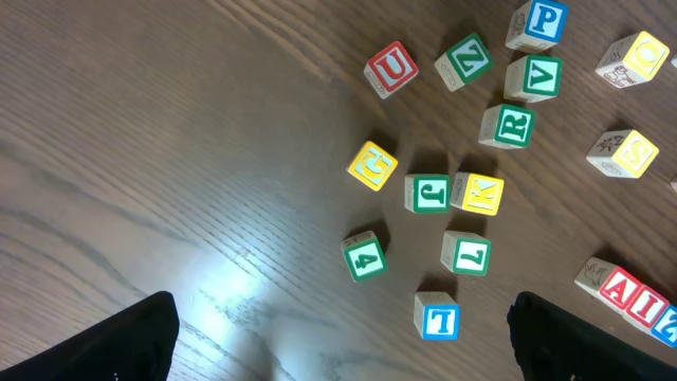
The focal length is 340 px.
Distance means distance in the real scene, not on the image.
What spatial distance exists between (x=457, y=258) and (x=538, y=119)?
146 mm

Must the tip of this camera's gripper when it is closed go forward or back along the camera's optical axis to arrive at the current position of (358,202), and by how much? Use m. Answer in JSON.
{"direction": "forward", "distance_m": 0.207}

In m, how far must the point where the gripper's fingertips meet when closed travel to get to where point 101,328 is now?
0.056

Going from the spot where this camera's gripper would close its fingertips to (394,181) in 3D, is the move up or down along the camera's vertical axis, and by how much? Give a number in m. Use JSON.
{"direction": "up", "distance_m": 0.042}

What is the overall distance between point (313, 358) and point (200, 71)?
27.1cm

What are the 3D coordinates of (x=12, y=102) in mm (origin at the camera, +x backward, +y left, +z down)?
(-283, 273, -74)

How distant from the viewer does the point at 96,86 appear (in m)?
0.285

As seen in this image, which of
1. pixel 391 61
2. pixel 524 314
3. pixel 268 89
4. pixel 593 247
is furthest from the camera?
pixel 593 247

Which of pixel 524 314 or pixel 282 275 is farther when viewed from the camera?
pixel 282 275

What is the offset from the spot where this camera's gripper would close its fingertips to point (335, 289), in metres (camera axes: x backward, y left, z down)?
(-0.213, 0.004, 0.054)

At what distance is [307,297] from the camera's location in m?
0.308

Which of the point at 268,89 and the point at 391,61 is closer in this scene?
the point at 391,61

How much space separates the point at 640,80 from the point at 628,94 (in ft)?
0.095

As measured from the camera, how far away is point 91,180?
0.291m

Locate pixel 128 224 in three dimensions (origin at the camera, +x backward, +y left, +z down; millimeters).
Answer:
(-295, 184, 29)

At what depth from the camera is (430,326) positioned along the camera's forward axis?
283 millimetres

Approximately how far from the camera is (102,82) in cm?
28.5

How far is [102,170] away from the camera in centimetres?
29.0

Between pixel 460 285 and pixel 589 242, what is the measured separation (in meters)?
0.127

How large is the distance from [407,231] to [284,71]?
17.5cm

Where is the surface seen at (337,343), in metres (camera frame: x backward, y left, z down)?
(-0.313, 0.003, 0.138)

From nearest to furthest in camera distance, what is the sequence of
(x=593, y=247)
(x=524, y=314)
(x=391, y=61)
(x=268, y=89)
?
(x=524, y=314)
(x=391, y=61)
(x=268, y=89)
(x=593, y=247)

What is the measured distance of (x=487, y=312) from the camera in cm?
31.7

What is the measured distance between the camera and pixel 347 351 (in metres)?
0.314

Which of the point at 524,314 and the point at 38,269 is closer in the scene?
the point at 524,314

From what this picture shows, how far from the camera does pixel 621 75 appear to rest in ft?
0.937

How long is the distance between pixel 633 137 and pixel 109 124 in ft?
1.422
